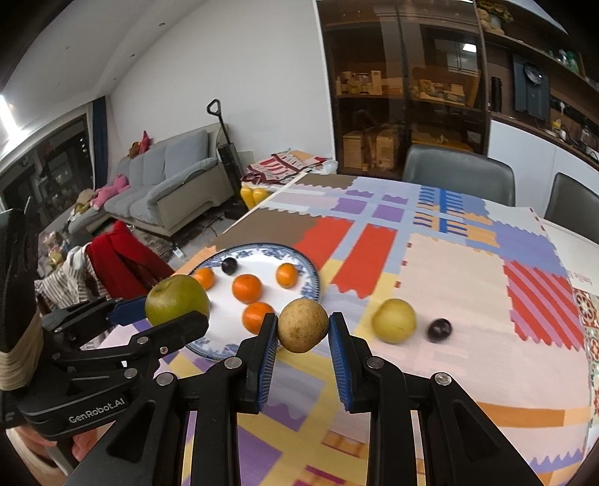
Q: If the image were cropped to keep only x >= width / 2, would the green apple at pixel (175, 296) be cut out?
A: yes
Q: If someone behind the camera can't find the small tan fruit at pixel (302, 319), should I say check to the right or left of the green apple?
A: right
